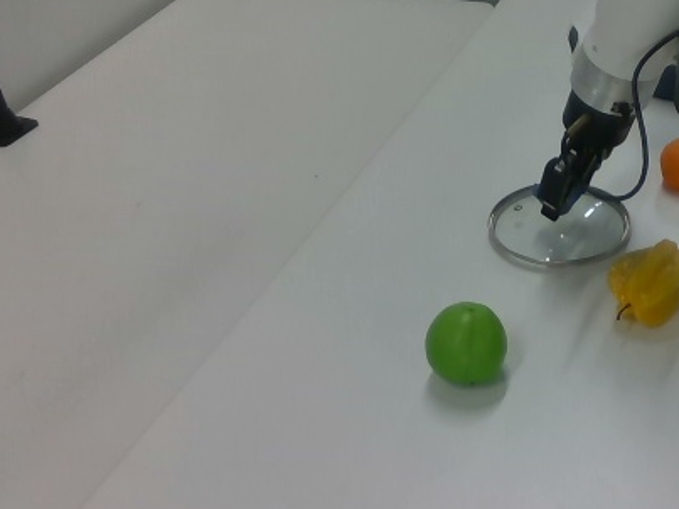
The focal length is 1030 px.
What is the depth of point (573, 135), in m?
1.082
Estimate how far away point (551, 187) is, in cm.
110.3
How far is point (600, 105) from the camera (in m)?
1.032
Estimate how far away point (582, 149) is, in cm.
108.6
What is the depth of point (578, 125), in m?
1.071
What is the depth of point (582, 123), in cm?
106.6
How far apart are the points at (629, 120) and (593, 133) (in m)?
0.039
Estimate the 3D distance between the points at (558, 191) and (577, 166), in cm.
3.4
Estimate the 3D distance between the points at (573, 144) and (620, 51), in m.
0.135
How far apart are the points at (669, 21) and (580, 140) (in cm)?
17.5
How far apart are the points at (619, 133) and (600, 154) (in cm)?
7.1
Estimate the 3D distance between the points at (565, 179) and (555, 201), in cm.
3.9
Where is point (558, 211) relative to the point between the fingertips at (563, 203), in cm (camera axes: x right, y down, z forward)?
-0.9, 1.1, -4.0
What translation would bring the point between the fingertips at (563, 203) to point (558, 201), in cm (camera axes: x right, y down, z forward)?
-1.2, 0.1, -8.1
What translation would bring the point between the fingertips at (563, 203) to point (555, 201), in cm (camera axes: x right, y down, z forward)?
-1.6, 0.1, -8.3
